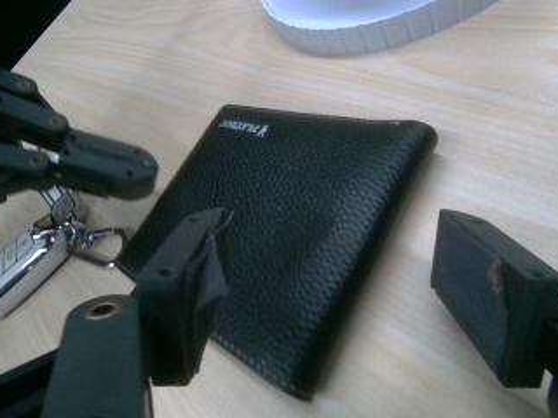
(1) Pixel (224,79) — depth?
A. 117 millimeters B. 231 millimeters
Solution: B.
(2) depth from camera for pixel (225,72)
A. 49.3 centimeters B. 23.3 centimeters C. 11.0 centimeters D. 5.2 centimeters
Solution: B.
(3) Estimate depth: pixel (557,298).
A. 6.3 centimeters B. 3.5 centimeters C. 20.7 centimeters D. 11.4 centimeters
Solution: A.
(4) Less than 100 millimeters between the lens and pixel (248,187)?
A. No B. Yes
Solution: A.
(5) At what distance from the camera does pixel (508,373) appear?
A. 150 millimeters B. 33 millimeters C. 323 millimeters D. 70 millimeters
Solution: D.
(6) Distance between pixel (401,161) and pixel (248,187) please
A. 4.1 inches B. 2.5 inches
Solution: B.
